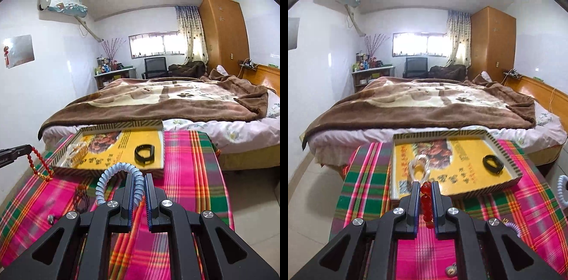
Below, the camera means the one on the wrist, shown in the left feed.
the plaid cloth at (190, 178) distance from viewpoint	27 cm
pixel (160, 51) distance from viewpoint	230 cm
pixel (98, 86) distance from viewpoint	247 cm
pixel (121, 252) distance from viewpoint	16 cm
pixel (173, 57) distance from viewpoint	224 cm
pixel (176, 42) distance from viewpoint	209 cm
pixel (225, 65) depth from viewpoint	142 cm
